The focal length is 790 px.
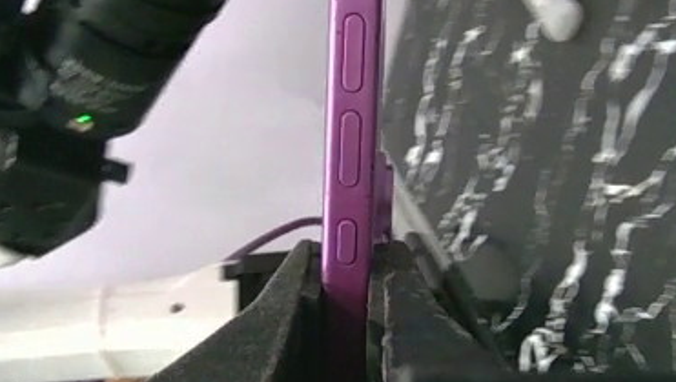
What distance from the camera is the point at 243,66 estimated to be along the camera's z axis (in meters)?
0.751

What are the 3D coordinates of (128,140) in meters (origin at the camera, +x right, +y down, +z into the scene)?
(-0.198, -0.048, 0.764)

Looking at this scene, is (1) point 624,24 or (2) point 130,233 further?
(2) point 130,233

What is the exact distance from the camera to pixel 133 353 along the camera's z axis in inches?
19.19

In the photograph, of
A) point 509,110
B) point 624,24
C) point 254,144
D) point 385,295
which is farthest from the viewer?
point 254,144

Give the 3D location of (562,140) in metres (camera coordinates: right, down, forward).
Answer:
(0.126, -0.028, 0.435)

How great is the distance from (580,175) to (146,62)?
23.8cm

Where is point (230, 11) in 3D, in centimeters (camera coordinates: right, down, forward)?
(-9.7, -16.4, 72.4)

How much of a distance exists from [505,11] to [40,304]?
13.90 inches

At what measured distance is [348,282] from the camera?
0.119 meters

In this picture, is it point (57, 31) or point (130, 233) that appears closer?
point (57, 31)

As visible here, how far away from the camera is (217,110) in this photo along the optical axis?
2.516 ft

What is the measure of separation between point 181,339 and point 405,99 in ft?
1.018

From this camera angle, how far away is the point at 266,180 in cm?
81.4

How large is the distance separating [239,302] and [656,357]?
10.01 inches

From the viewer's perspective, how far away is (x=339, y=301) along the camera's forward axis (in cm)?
11.8

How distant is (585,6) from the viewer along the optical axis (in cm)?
42.7

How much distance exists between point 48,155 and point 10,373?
220 millimetres

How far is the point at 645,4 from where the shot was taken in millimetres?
374

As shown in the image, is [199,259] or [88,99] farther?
[199,259]

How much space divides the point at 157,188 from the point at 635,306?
539 millimetres

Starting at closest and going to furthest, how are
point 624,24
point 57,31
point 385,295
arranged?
1. point 385,295
2. point 57,31
3. point 624,24

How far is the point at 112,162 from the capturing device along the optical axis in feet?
1.106
